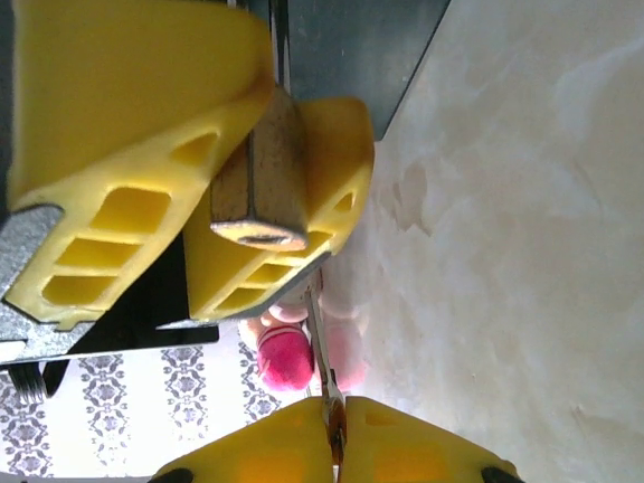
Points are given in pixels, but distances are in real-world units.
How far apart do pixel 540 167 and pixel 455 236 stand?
4.5 centimetres

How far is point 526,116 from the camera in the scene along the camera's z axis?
9.8 centimetres

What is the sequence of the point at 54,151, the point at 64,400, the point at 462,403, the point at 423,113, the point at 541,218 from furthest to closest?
the point at 64,400 → the point at 423,113 → the point at 462,403 → the point at 541,218 → the point at 54,151

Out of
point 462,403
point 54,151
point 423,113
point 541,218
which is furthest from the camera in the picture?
point 423,113

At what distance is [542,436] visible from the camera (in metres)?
0.096

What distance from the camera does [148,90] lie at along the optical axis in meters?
0.060

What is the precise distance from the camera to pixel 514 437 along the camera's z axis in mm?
107

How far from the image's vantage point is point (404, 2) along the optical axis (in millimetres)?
131

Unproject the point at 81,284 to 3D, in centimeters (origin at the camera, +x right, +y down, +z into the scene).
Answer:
(-4.3, 0.8, 7.9)

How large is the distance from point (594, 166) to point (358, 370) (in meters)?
0.235

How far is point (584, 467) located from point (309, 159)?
0.082 meters

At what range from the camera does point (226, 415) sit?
0.781m

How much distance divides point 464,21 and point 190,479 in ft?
0.423

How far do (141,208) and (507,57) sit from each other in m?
0.089

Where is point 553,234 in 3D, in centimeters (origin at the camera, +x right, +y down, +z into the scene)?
(4.8, -0.2, 9.0)

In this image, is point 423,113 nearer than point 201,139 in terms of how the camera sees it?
No

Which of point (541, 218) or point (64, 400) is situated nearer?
point (541, 218)

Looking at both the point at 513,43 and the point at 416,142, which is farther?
the point at 416,142

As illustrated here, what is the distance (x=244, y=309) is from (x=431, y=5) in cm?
10.5

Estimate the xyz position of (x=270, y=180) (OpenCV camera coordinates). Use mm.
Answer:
(-9, -10, 74)

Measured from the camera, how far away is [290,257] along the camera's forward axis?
0.326 ft

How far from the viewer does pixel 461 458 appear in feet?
0.213

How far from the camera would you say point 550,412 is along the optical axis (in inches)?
3.67
